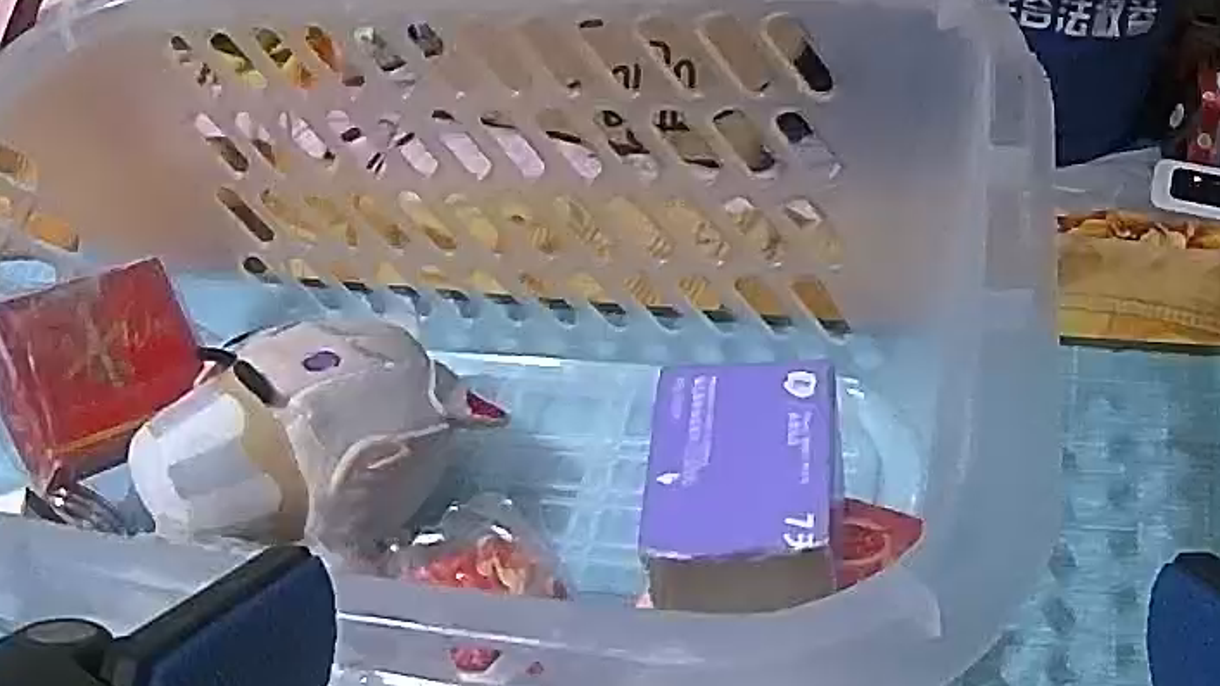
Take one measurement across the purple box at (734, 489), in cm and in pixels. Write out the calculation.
True size ≈ 4.0 cm
Endpoints: (643, 489), (838, 489)
Apparent size = 838 - 643 = 195 px
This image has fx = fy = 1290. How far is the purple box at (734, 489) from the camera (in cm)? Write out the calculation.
Distance = focal length * true size / apparent size = 1290 * 4.0 / 195 = 26.5 cm
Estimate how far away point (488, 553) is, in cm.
28.8
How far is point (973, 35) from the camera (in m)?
0.28
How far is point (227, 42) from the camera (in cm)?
34.3
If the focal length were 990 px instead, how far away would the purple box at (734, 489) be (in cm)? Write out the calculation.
Distance = focal length * true size / apparent size = 990 * 4.0 / 195 = 20.3 cm
